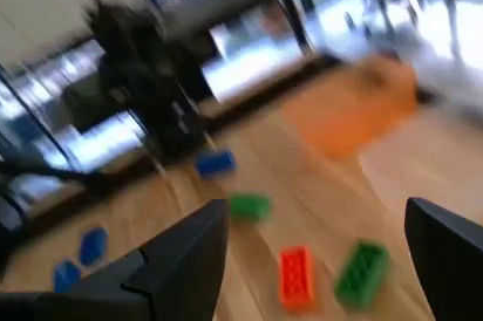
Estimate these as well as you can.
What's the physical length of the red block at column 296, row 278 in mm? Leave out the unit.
68
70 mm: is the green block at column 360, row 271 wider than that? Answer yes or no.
No
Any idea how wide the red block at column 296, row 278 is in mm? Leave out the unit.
38
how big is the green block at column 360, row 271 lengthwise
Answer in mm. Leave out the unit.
71
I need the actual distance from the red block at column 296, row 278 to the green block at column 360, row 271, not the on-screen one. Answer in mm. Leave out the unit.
67
